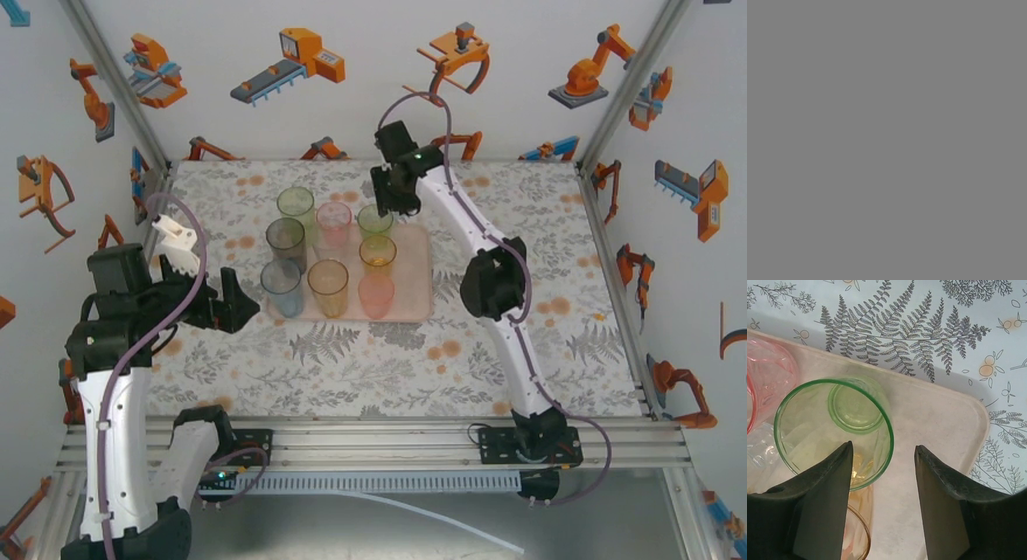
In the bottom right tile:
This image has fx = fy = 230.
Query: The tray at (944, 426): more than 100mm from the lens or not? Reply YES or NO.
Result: YES
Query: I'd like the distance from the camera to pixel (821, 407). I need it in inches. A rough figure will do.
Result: 9in
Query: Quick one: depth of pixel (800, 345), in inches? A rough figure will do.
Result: 8in
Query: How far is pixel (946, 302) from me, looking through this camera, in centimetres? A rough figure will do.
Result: 20cm
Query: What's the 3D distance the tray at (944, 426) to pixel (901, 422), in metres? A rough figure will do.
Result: 0.04m
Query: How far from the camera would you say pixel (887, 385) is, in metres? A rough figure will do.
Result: 0.23m
